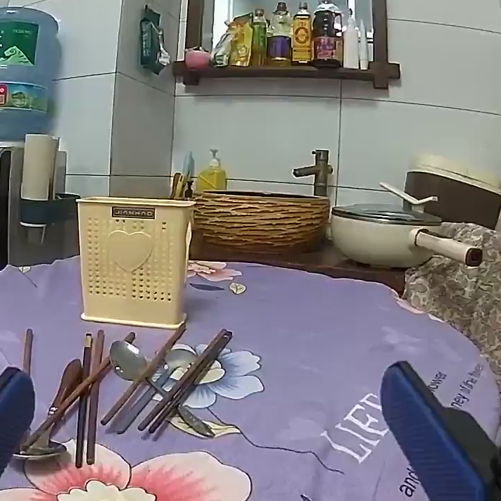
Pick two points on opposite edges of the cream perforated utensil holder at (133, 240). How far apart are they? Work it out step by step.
Real size ~ 13.4 cm
Edges: (81, 258), (186, 265)
Apparent size = sqrt((186 - 81)**2 + (265 - 258)**2) = 105 px
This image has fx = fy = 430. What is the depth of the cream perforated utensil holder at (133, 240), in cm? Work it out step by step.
Depth = focal length * real size / apparent size = 430 * 13.4 / 105 = 54.9 cm
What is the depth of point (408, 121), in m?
1.27
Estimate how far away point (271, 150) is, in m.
1.44
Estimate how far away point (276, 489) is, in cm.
23.3
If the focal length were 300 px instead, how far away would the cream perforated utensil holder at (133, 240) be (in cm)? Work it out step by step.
Depth = focal length * real size / apparent size = 300 * 13.4 / 105 = 38.3 cm
